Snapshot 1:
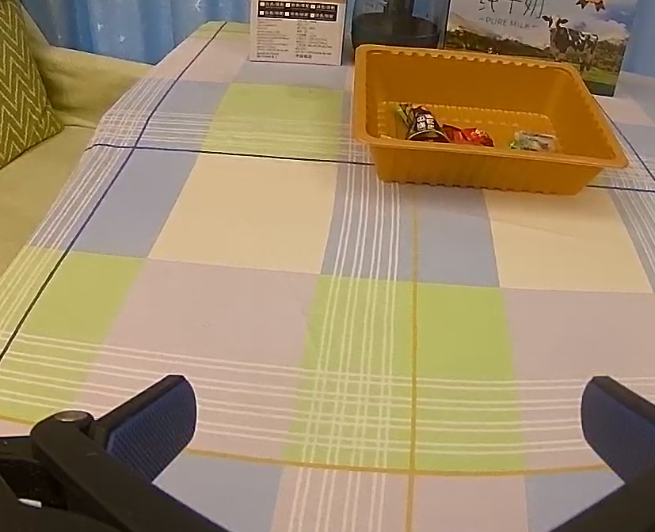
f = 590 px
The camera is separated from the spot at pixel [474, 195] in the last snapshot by 57 cm.
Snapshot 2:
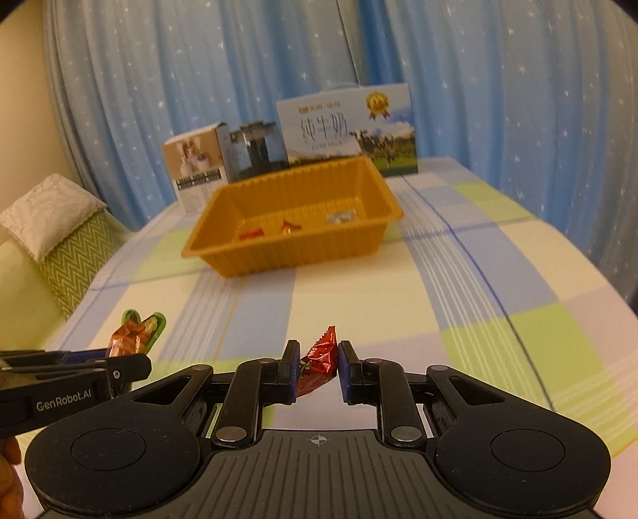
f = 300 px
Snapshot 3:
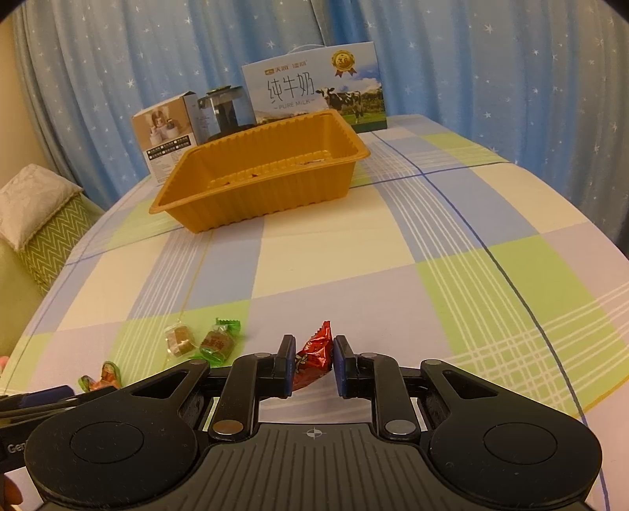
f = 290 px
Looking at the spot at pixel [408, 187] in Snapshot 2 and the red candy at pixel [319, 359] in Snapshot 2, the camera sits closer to the red candy at pixel [319, 359] in Snapshot 2.
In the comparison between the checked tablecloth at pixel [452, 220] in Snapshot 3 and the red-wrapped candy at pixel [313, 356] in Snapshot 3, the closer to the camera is the red-wrapped candy.
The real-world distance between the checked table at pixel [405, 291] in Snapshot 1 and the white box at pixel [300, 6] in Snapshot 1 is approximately 49 cm.
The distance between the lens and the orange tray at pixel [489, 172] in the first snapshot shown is 56 cm.
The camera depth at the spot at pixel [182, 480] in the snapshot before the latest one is 4 cm.
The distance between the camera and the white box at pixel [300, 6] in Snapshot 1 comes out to 76 cm.
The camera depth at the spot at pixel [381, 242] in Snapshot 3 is 28 cm.
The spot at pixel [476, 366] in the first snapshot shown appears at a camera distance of 41 cm.
